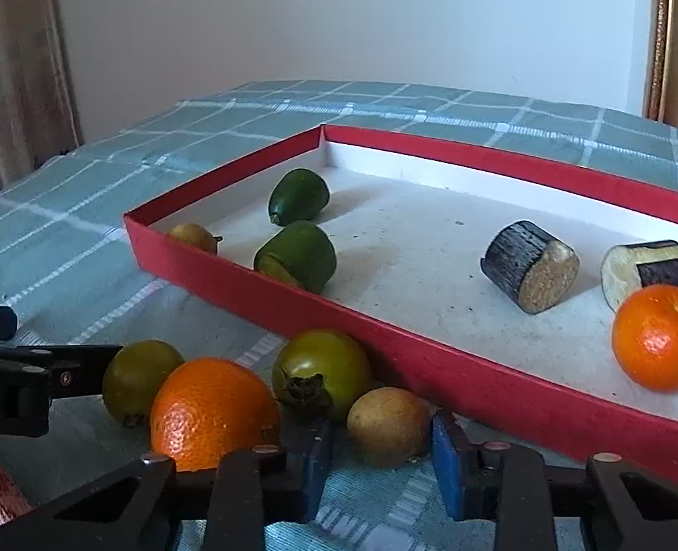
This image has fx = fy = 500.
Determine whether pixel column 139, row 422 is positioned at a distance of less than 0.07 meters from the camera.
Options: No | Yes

No

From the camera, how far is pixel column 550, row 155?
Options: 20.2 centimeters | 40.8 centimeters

40.8 centimeters

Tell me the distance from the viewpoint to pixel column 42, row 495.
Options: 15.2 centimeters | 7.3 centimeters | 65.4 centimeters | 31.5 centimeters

15.2 centimeters

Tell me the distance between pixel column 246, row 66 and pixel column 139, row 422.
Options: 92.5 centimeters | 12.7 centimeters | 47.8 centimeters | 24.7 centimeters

92.5 centimeters

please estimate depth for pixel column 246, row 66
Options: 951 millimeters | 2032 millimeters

951 millimeters

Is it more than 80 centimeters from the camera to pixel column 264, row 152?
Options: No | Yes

No

